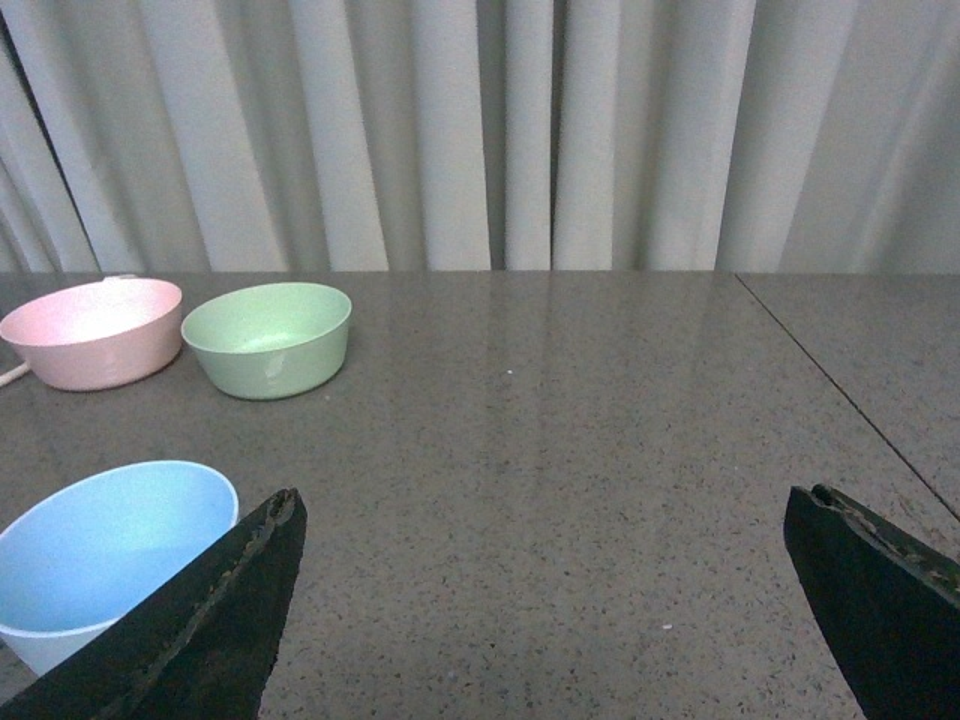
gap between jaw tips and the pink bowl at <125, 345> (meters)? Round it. 0.41
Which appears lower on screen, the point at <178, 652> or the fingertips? the point at <178, 652>
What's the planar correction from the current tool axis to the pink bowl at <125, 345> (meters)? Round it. left 0.26, then down 0.13
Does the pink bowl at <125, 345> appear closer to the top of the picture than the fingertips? yes
